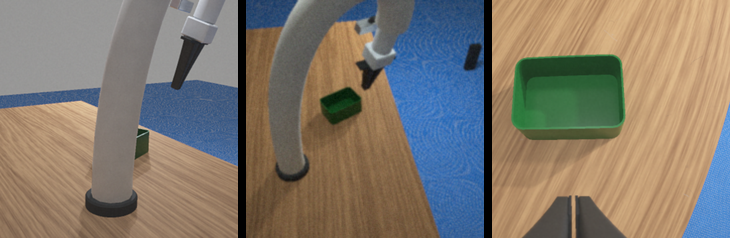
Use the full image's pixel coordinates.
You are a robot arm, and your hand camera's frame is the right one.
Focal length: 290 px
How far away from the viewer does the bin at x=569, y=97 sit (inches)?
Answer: 13.6 inches
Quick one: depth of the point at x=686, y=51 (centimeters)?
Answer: 37.5 centimeters
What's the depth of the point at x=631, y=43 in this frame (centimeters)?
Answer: 37.4 centimeters
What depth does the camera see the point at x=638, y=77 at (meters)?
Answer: 0.361 meters
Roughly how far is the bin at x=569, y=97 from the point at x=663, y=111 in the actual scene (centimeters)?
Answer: 11.7 centimeters
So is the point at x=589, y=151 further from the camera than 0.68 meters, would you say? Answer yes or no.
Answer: No
